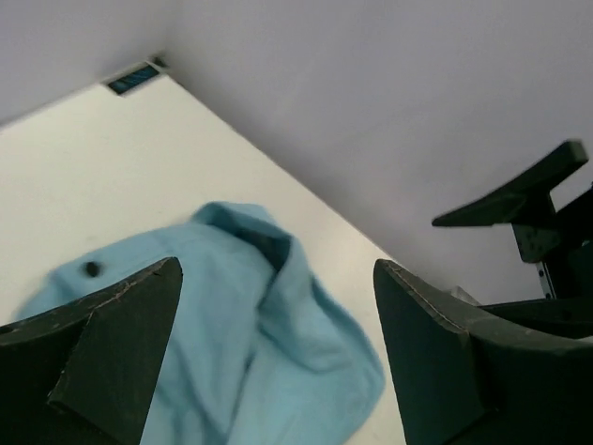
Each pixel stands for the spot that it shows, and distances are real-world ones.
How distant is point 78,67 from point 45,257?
0.279m

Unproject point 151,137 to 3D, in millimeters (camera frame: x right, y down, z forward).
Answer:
(-225, -131, 565)

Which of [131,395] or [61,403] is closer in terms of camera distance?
[61,403]

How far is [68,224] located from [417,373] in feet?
1.513

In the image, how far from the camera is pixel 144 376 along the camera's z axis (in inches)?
4.44

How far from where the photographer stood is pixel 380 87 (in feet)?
1.929

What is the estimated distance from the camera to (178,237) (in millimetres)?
489

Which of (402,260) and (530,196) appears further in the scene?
(402,260)

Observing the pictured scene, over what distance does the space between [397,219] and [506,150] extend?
8.92 inches

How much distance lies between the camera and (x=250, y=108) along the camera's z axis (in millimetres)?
702

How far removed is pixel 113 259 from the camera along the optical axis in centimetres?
44.0

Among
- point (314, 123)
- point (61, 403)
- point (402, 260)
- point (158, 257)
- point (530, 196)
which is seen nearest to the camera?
point (61, 403)

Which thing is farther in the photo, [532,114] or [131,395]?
[532,114]

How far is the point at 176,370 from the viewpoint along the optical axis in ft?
1.297

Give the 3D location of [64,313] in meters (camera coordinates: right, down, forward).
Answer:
(-0.057, 0.022, 0.088)

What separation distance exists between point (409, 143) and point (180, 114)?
0.390m

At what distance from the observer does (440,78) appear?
0.546 meters

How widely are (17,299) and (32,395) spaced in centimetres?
39.9

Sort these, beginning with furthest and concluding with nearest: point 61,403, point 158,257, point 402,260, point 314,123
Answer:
point 402,260
point 314,123
point 158,257
point 61,403

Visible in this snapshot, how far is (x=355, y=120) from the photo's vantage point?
25.10 inches

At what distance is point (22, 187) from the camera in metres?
0.433

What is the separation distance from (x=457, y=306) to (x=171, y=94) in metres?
0.642

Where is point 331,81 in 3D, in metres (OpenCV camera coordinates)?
(0.058, -0.234, 0.613)
